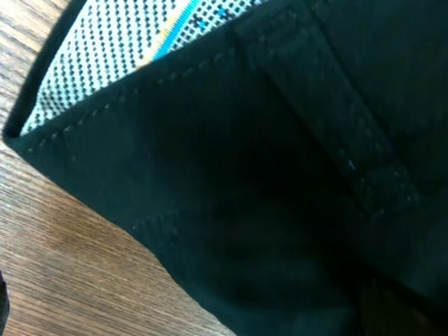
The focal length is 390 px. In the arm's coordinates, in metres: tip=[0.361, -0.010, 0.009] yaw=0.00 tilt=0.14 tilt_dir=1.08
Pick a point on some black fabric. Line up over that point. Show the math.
Black fabric: at (334, 144)
Going straight down, the gripper lands at: (181, 287)
Gap right in the image ~ 0.030 m
Gap up in the image ~ 0.039 m
Image right, in the arm's axes = (cos(yaw), sin(yaw)) = (cos(0.00), sin(0.00)) = (1.000, 0.000)
Image up, in the arm's axes = (-sin(yaw), cos(yaw)) = (0.000, 1.000)
Move = gap right * image right + gap up * image up = 0.030 * (1.000, 0.000) + 0.039 * (0.000, 1.000) = (0.030, 0.039) m
Target = tip + move = (0.361, -0.010) + (0.030, 0.039) = (0.391, 0.029) m
Length of the move = sqrt(0.030**2 + 0.039**2) = 0.049 m
Already lined up (within 0.02 m)? 0.049 >= 0.02, so no
